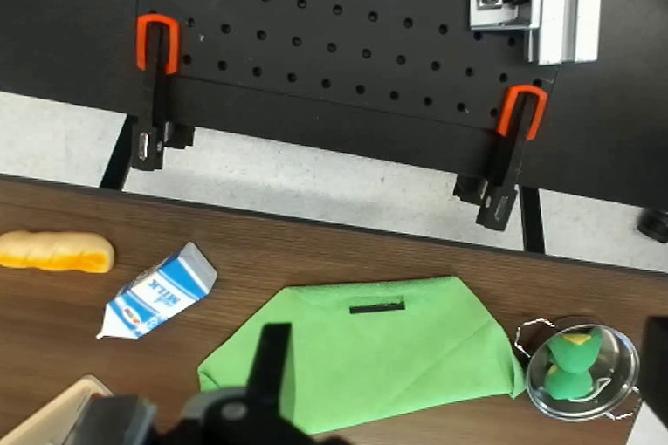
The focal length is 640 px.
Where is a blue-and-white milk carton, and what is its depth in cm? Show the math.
Location: (160, 293)
Edge pixels: (97, 337), (208, 262)
Apparent size = √((208 − 97)² + (337 − 262)²) = 134 px
Real size ≈ 11.5 cm
Distance = focal length × real size ÷ apparent size = 640 × 11.5 ÷ 134 = 54.9 cm
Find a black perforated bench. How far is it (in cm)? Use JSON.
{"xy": [327, 124], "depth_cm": 49.7}
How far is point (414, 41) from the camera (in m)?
0.47
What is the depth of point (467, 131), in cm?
50.1
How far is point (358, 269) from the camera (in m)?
0.56
